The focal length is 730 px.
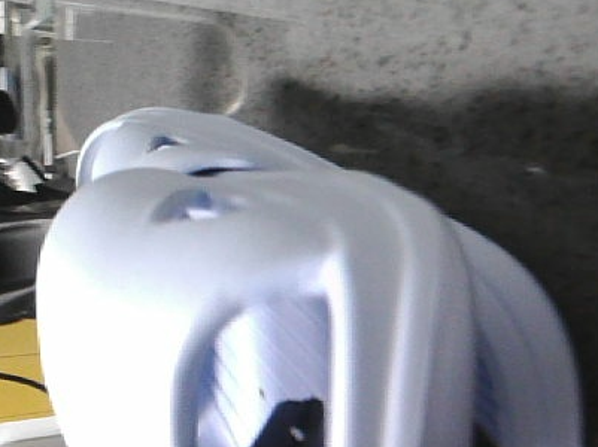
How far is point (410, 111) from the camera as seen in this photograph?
0.743ft

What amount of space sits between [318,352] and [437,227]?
0.142ft

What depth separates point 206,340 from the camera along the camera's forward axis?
0.353 ft

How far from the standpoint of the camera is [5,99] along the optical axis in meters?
0.393

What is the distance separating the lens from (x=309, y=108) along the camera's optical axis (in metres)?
0.294

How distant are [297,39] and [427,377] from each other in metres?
0.240

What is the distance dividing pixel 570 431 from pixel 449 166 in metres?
0.083

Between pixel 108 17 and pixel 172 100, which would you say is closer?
pixel 172 100

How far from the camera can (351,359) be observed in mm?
85

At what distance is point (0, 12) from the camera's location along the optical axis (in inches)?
49.50

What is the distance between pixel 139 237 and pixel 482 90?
106 millimetres

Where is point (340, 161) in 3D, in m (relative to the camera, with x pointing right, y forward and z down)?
(0.015, 0.268, -0.023)

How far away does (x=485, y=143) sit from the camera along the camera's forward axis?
0.633 ft

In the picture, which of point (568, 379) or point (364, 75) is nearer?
point (568, 379)

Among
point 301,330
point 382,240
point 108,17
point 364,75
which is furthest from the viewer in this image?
point 108,17

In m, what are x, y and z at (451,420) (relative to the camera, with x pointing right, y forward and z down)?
(0.018, 0.083, 0.023)

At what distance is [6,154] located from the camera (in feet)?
1.252

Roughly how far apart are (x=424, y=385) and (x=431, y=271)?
0.014 m

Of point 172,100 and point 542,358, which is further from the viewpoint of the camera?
point 172,100

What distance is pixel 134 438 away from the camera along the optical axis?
12.0 centimetres

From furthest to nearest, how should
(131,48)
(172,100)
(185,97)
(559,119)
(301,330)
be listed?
(131,48) → (172,100) → (185,97) → (559,119) → (301,330)

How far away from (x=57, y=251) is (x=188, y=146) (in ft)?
0.248

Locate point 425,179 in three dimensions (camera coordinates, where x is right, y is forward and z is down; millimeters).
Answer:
(38, 218, -13)
